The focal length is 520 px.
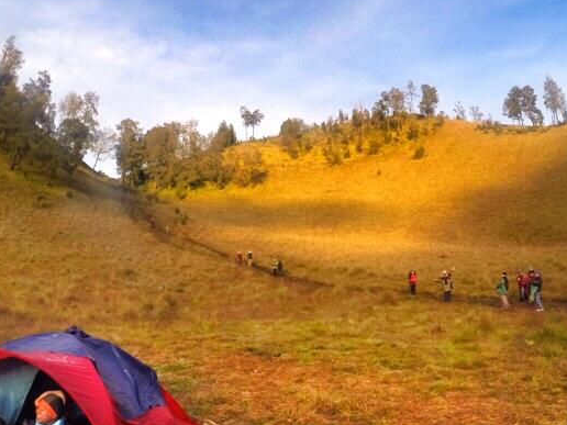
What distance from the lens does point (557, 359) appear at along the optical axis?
1327 cm

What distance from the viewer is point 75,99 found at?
81.3 metres

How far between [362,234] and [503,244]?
17.0 metres

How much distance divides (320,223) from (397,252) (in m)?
25.8

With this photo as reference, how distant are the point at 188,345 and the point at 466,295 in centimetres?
1771

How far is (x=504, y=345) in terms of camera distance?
606 inches

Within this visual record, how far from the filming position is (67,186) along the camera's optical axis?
7194 cm

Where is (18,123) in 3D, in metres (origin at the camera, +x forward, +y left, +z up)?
(70.24, 34.59, 11.55)

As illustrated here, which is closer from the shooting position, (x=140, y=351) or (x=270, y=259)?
(x=140, y=351)

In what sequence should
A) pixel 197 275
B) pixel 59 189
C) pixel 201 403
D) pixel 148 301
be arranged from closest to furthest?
pixel 201 403 → pixel 148 301 → pixel 197 275 → pixel 59 189

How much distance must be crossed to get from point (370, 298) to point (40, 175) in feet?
182

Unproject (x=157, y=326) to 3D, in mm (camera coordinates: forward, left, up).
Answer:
(21636, 5164, -4784)

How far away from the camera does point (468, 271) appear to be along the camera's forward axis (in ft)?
121

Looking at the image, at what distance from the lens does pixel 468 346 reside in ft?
51.5

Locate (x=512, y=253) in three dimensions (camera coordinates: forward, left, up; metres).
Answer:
(45.49, -20.89, -3.75)

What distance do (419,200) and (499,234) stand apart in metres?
19.9

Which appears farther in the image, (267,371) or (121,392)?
(267,371)

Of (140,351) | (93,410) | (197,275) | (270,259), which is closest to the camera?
(93,410)

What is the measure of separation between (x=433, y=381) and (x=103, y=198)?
230 ft

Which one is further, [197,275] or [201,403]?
[197,275]

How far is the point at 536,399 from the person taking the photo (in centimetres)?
1053

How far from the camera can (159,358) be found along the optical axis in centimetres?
1585

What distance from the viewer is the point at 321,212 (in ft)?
254
